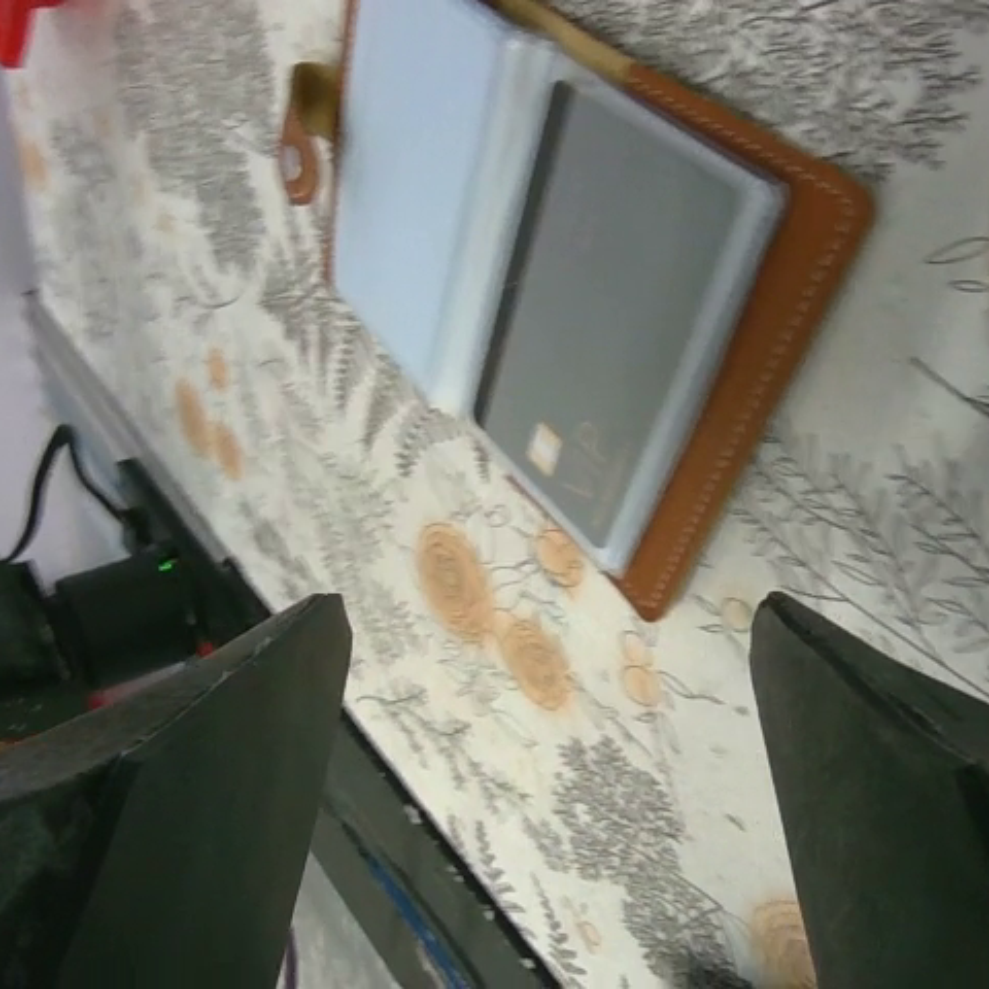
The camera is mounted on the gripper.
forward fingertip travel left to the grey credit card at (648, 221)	0.07 meters
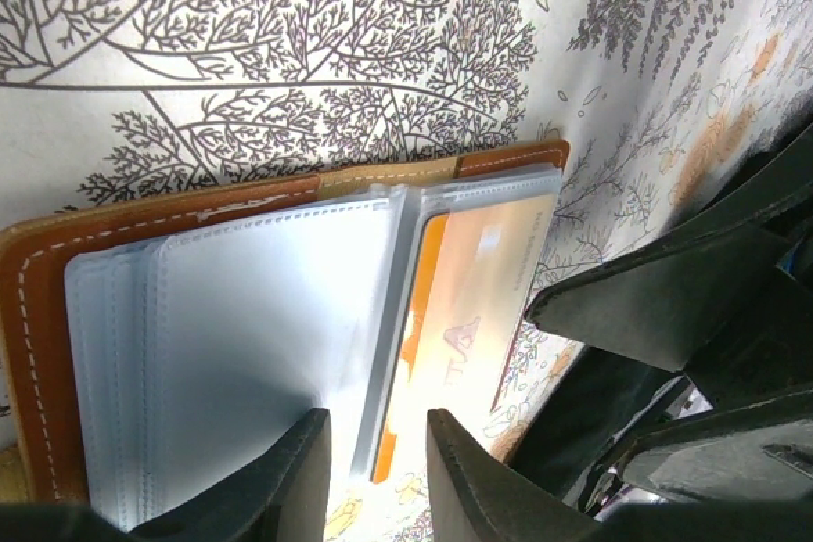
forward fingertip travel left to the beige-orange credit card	0.04 meters
